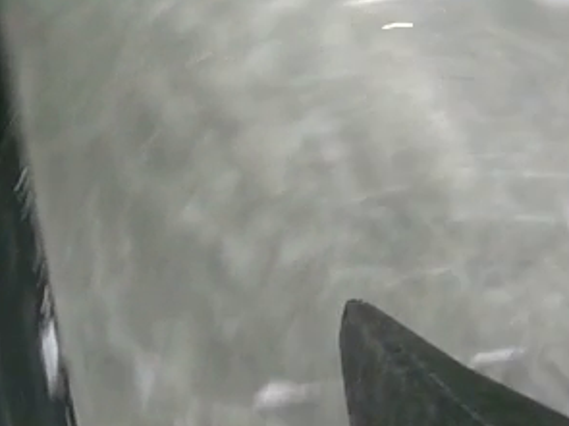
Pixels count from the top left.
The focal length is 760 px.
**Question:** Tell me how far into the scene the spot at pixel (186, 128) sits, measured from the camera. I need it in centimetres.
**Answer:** 33.8 cm

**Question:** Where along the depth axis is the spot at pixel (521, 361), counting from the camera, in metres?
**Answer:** 0.270 m

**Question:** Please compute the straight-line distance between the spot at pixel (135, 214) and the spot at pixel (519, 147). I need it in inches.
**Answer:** 6.6 in

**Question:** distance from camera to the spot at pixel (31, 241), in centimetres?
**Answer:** 37.7 cm

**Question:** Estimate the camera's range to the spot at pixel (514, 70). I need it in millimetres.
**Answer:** 276 mm

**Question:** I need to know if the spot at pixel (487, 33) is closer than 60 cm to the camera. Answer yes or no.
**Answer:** Yes

